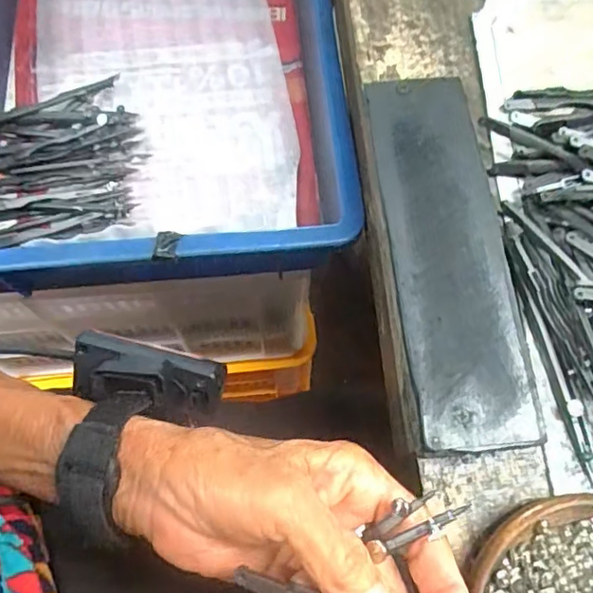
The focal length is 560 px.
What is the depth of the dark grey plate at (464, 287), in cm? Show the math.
Endpoints: (411, 80), (483, 452)
Physical span: about 20.0 cm
Span in pixels = sqrt((483 - 411)^2 + (452 - 80)^2) = 379 px
Depth = focal length * physical span / span in pixels = 560 * 20.0 / 379 = 29.6 cm
